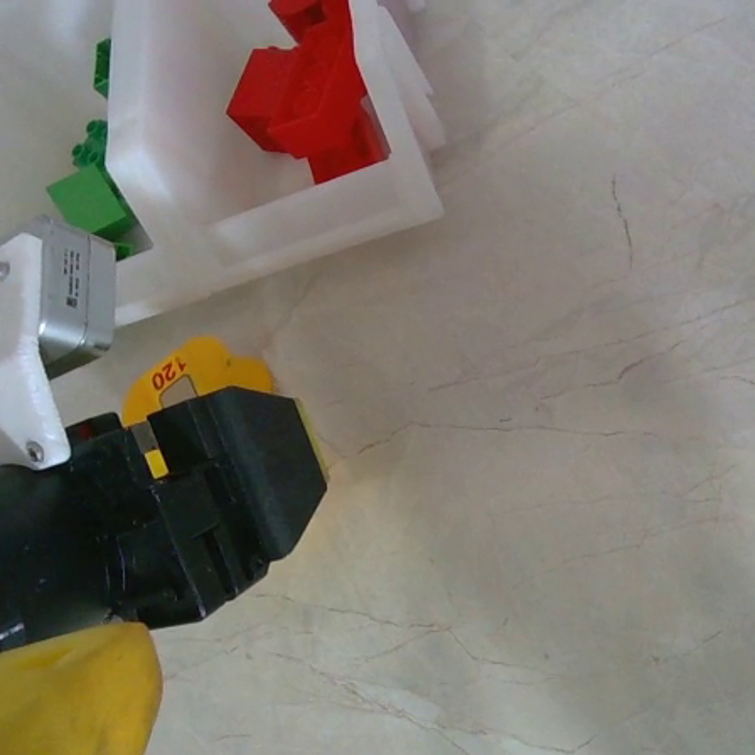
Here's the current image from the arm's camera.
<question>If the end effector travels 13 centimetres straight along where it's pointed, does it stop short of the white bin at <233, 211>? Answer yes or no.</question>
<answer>yes</answer>
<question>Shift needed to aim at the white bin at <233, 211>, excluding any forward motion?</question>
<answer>left 11.6 centimetres, then up 1.8 centimetres</answer>
